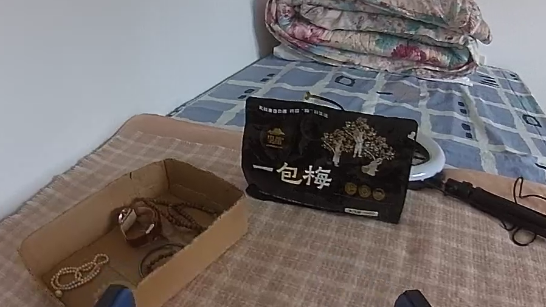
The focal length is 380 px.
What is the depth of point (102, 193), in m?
0.477
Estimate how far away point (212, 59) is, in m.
1.035
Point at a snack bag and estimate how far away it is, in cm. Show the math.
Location: (328, 159)
Edges: (241, 144), (410, 172)
Span in pixels = √((410 − 241)² + (172 − 144)²) = 171 px
Actual span ≈ 23.4 cm
Depth = focal length × actual span ÷ span in pixels = 380 × 23.4 ÷ 171 = 52.0 cm
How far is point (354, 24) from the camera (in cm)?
110.0
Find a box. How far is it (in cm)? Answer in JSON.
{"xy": [136, 238], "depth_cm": 45.9}
